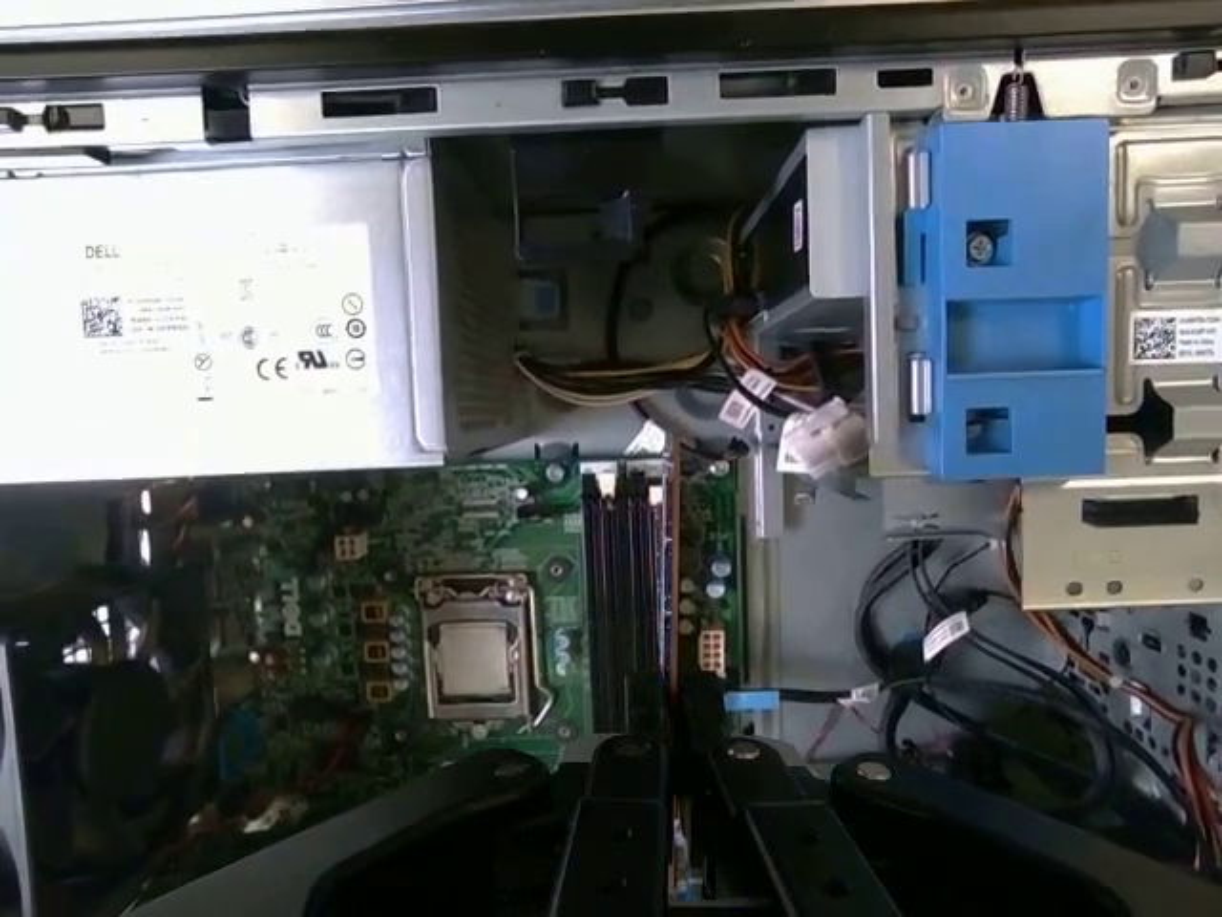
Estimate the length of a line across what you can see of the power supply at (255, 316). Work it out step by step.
True size ≈ 7.7 cm
Edges: (248, 160), (262, 473)
Size in the image = √((262 - 248)² + (473 - 160)²) = 313 px
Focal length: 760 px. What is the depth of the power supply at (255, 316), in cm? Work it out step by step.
Depth = focal length · true size / size in the image = 760 · 7.7 / 313 = 18.7 cm
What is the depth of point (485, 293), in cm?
26.0
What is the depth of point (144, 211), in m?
0.186
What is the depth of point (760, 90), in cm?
17.3
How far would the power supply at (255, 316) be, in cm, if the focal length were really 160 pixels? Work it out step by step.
Depth = focal length · true size / size in the image = 160 · 7.7 / 313 = 3.9 cm
